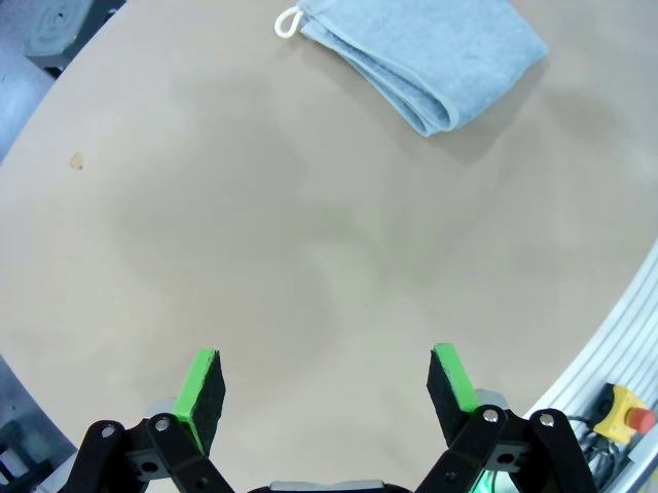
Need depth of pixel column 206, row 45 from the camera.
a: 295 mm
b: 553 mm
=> a
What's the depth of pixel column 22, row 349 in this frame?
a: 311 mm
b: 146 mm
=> a
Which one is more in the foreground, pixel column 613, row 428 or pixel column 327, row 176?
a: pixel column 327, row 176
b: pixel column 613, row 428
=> a
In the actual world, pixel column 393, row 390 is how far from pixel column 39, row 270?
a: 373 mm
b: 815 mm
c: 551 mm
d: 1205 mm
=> a
